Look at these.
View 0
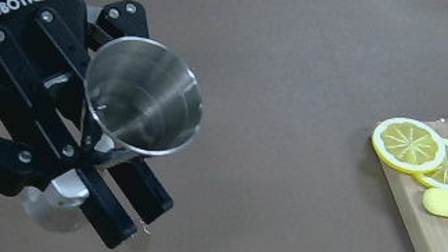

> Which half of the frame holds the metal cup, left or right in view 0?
left
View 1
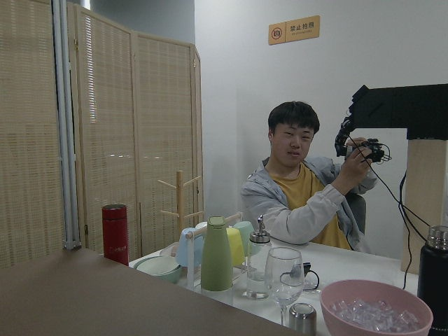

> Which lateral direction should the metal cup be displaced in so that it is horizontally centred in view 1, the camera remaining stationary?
left
